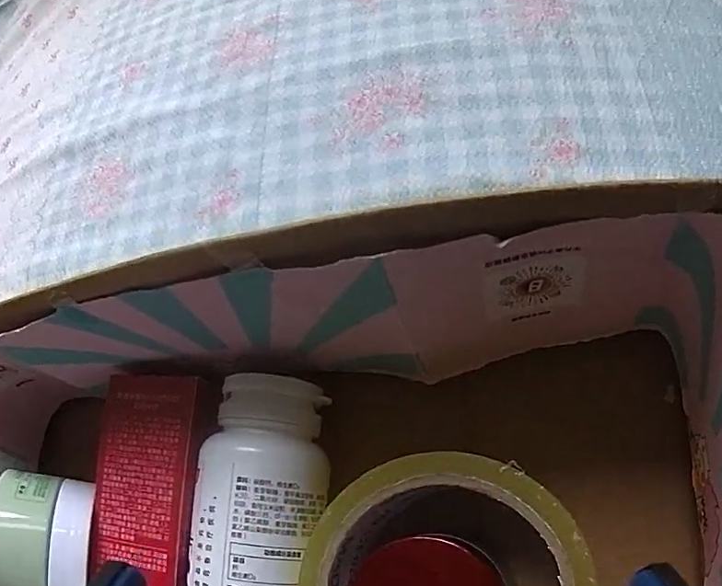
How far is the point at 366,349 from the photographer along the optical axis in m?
0.192

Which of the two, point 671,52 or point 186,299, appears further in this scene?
point 671,52

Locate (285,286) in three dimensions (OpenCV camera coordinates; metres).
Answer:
(-0.021, -0.002, 0.159)

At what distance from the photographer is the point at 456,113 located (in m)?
0.261

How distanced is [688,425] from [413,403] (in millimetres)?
105

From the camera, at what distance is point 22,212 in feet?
1.114

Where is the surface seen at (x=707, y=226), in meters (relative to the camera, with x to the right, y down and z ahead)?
(0.088, -0.021, 0.125)

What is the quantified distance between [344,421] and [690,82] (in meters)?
0.234

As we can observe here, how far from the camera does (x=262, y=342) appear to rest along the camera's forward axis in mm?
195

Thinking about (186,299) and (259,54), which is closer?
(186,299)

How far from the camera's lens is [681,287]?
156mm

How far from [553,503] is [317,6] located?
0.309 metres

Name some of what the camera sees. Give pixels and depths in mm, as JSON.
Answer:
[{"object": "bed", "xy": [384, 58], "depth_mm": 287}]

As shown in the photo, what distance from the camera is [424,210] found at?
0.134 m

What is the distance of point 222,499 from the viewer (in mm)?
174

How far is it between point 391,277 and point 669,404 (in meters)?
0.120

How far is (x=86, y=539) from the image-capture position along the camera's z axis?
17.9cm
